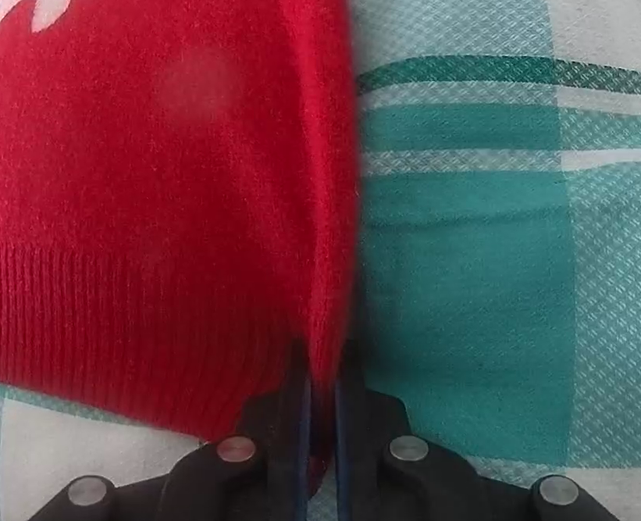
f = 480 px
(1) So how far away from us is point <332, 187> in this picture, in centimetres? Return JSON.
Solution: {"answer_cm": 10.3}
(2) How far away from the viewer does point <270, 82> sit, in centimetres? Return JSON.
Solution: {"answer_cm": 11.7}
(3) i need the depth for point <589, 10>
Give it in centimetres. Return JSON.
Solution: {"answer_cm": 8.7}
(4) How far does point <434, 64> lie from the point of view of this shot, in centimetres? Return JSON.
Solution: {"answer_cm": 10.0}
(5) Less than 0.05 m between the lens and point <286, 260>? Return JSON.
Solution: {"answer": false}
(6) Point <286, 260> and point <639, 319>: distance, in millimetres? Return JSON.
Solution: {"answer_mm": 76}
